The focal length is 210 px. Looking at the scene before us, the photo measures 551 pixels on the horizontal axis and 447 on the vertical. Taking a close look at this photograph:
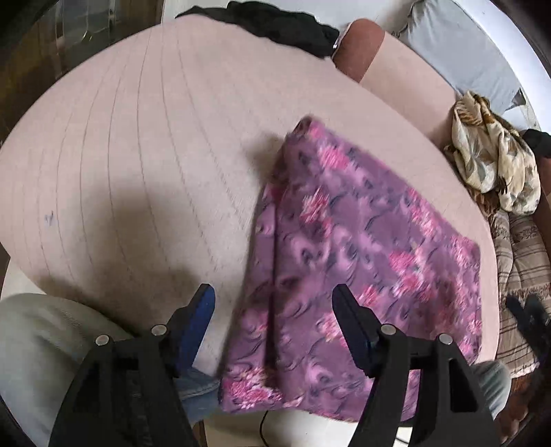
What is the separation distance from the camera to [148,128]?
176mm

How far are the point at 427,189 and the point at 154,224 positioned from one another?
1.475 ft

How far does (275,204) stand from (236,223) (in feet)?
0.117

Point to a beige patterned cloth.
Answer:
[496, 165]

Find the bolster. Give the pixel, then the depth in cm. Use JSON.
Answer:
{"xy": [395, 82], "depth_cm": 43.6}

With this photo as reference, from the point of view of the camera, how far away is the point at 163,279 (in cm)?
13.4

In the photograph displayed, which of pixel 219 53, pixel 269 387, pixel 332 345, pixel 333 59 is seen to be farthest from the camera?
pixel 333 59

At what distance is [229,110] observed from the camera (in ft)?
0.725

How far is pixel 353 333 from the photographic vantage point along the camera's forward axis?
7.7cm

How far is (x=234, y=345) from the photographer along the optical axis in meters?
0.131

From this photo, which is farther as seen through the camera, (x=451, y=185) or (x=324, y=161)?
(x=451, y=185)

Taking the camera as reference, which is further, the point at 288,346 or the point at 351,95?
the point at 351,95

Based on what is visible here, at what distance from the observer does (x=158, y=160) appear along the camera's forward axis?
167mm

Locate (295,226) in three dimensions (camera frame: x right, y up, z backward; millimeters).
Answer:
(16, 3, -157)

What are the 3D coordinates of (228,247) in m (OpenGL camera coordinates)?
(-0.035, -0.013, -0.160)

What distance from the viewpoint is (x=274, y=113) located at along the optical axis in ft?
0.804

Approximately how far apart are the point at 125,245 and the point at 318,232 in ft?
0.479

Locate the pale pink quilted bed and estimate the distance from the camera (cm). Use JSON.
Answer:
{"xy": [144, 165], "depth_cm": 16.0}

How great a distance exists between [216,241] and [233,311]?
0.177 feet

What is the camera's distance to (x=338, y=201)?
158 millimetres

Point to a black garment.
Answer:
(275, 24)
